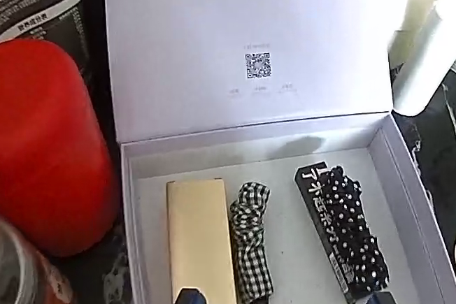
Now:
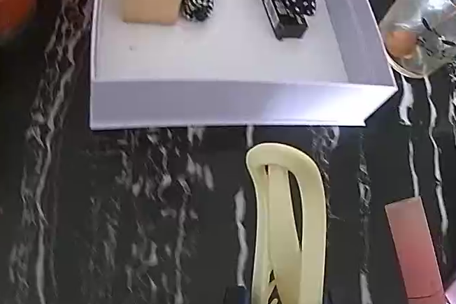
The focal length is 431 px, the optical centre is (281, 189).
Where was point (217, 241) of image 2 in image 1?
out of view
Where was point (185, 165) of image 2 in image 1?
out of view
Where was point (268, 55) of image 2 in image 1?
out of view
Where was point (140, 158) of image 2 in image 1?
out of view
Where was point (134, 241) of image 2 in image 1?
out of view
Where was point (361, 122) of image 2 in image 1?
out of view
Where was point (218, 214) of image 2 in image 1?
out of view
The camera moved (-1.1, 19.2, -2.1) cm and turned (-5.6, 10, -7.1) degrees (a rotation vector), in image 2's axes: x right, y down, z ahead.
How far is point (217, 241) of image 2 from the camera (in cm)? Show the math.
In image 1: out of view, so can't triangulate
Depth ~ 28.9 cm
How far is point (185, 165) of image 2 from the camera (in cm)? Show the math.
In image 1: out of view, so can't triangulate
Depth ~ 29.8 cm
